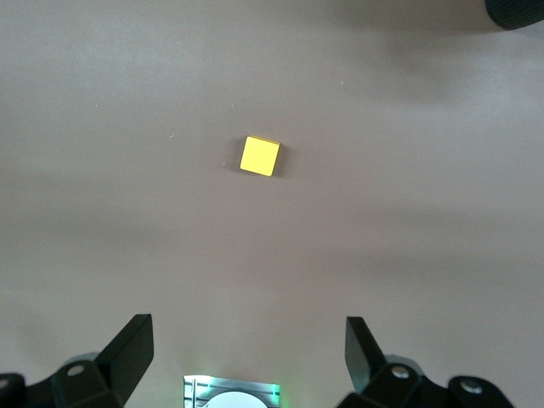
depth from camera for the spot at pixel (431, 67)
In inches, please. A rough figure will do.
20 inches
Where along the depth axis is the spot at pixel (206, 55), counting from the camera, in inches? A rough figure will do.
20 inches
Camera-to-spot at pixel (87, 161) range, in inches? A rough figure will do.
22 inches
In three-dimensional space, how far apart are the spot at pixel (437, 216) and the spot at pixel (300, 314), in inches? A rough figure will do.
12 inches
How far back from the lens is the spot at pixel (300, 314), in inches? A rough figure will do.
24 inches
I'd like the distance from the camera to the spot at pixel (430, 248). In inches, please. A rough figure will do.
22 inches
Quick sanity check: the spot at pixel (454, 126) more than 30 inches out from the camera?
No
